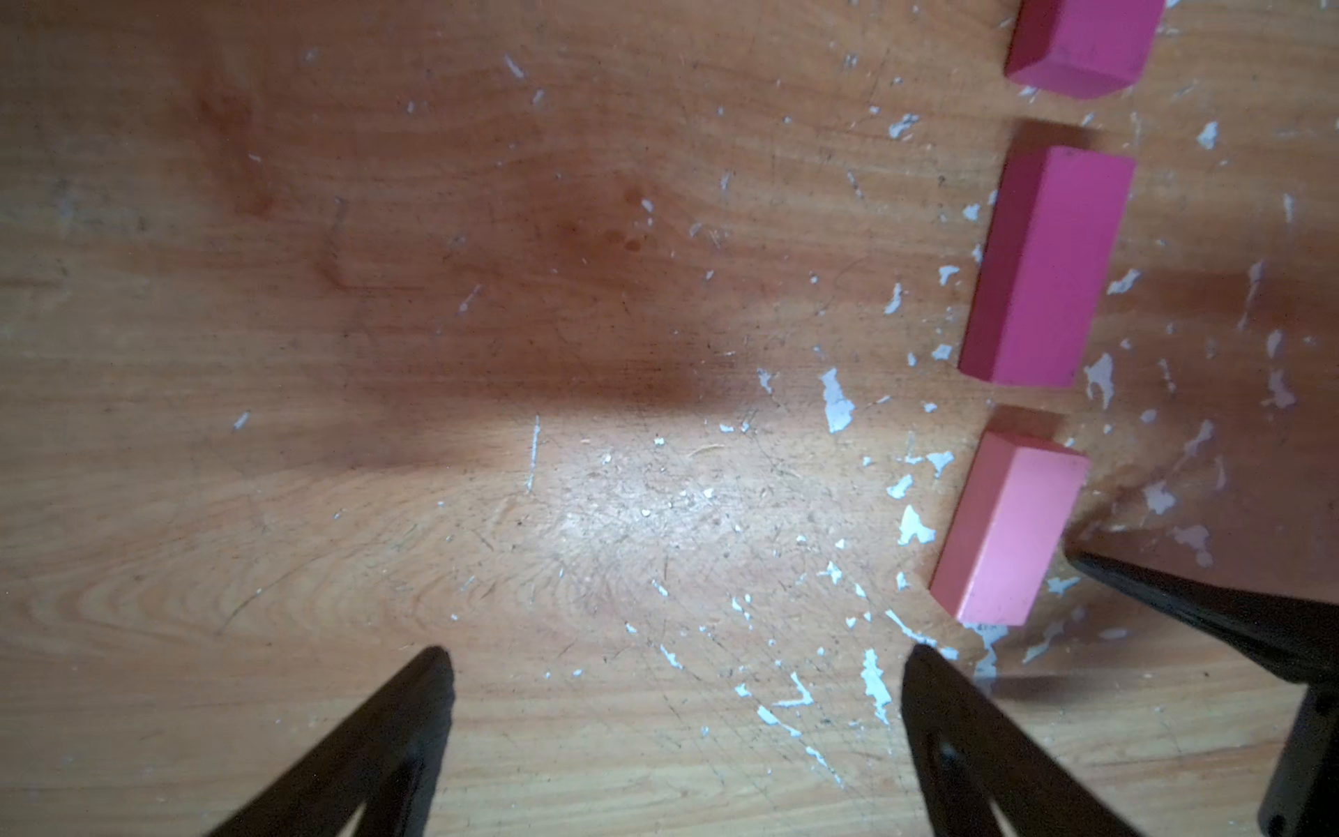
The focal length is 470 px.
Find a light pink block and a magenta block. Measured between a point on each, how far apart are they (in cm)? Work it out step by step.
Light pink block: pixel (1025, 480), depth ≈ 14.7 cm
Magenta block: pixel (1062, 187), depth ≈ 12.2 cm
Offset across the image ≈ 7.6 cm
Depth offset = 14.7 − 12.2 = 2.5 cm
Distance = √(offset across the image² + depth offset²) = √(7.6² + 2.5²) = 8.0 cm
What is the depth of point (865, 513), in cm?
15.8
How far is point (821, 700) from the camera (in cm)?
17.7
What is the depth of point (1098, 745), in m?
0.21
